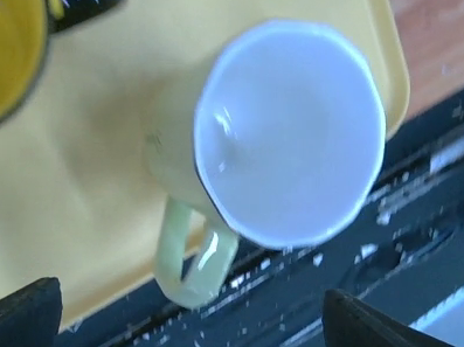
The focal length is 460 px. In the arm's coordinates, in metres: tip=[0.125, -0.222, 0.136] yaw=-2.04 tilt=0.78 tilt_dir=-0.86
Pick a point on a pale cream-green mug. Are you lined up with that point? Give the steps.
Pale cream-green mug: pixel (267, 133)
Where the gripper would land, going straight down: (117, 233)
Error right in the image ≈ 0.065 m
Error up in the image ≈ 0.057 m
Image right, in the arm's axes = (cos(yaw), sin(yaw)) = (cos(-2.04), sin(-2.04)) = (-0.452, -0.892)
Image up, in the arm's axes = (-sin(yaw), cos(yaw)) = (0.892, -0.452)
Move = error right * image right + error up * image up = 0.065 * (-0.452, -0.892) + 0.057 * (0.892, -0.452) = (0.021, -0.084) m
Target = tip + move = (0.125, -0.222) + (0.021, -0.084) = (0.146, -0.306) m
Distance to move = sqrt(0.021^2 + (-0.084)^2) = 0.087 m
Lined up (within 0.02 m)? 0.087 >= 0.02, so no
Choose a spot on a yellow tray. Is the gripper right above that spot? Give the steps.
Yellow tray: pixel (48, 196)
Where the gripper would land, going straight down: (117, 233)
Error right in the image ≈ -0.038 m
Error up in the image ≈ 0.022 m
Image right, in the arm's axes = (cos(yaw), sin(yaw)) = (cos(-2.04), sin(-2.04)) = (-0.452, -0.892)
Image up, in the arm's axes = (-sin(yaw), cos(yaw)) = (0.892, -0.452)
Move = error right * image right + error up * image up = -0.038 * (-0.452, -0.892) + 0.022 * (0.892, -0.452) = (0.037, 0.024) m
Target = tip + move = (0.125, -0.222) + (0.037, 0.024) = (0.162, -0.198) m
Distance to move = sqrt(0.037^2 + 0.024^2) = 0.044 m
Lined up (within 0.02 m)? 0.044 >= 0.02, so no
